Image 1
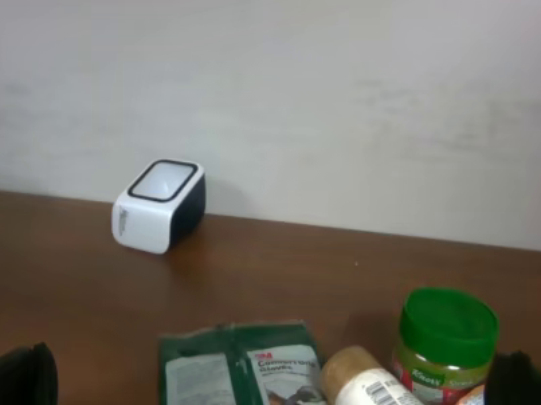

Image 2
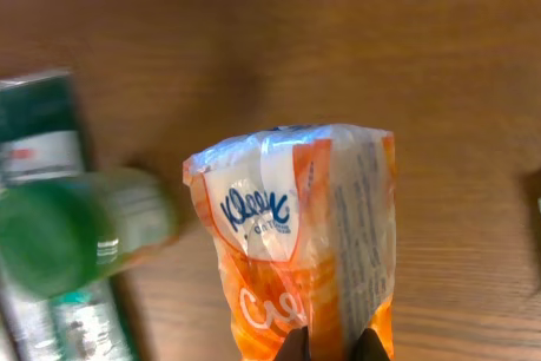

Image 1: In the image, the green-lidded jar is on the right.
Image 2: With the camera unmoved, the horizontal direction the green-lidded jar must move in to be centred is right.
